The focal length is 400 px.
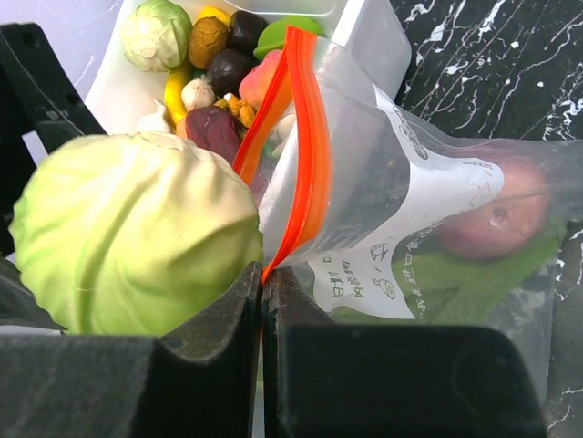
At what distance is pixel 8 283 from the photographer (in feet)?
0.451

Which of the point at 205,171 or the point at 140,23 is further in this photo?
the point at 140,23

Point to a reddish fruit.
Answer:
(492, 219)

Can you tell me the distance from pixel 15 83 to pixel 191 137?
30.4 centimetres

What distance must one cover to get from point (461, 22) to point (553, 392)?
34.6cm

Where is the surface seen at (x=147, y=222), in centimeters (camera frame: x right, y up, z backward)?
(-4.6, -0.1, -12.5)

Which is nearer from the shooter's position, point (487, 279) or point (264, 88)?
point (487, 279)

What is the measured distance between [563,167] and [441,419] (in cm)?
34.9

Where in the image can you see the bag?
[446,210]

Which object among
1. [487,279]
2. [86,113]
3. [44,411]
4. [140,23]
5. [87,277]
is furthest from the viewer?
[140,23]

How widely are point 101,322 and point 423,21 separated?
43.8cm

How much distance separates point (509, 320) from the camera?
31.2cm

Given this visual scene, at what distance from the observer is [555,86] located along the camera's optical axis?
13.24 inches

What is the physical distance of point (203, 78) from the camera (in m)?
0.526

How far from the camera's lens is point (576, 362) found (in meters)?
0.290

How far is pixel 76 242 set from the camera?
12.5 centimetres

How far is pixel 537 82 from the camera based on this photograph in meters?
0.345

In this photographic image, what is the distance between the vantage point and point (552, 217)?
0.298 meters

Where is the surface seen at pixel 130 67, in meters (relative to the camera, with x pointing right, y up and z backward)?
(-0.234, 0.220, -0.571)

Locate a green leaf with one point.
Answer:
(465, 283)

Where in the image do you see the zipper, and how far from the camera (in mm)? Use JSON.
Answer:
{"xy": [310, 156], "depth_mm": 122}
